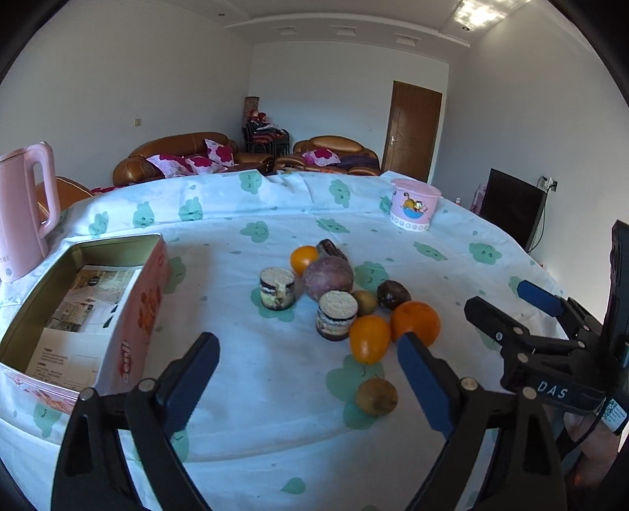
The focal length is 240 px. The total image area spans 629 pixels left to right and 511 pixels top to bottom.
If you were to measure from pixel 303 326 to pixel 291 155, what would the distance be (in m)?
3.527

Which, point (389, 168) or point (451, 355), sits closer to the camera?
point (451, 355)

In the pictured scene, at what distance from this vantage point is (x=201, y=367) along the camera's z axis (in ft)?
0.272

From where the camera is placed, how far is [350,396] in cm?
15.2

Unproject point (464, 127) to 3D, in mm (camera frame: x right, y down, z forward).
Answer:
(2202, -1999, 2413)

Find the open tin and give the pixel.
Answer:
[133, 314]

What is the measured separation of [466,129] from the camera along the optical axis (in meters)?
2.363

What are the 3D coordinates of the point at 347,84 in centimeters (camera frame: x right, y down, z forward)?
(67.4, -314.0, 317.4)

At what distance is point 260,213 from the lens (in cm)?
41.2

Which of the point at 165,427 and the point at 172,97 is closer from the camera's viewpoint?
the point at 165,427

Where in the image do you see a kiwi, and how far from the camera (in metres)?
(377, 396), 0.131 metres

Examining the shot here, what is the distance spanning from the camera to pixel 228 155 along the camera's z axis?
108.93 inches

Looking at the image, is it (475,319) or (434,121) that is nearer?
(475,319)

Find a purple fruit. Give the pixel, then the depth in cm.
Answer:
(327, 278), 20.8 cm

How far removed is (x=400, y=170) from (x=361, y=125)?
1.041m

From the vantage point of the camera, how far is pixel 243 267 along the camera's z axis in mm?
274

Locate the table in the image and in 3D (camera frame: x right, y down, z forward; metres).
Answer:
(244, 412), at (-0.042, 0.094, 0.134)

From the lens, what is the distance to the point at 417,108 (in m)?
3.119

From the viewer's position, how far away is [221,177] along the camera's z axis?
409 millimetres

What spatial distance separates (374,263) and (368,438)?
0.734 ft

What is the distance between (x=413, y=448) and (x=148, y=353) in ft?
0.696
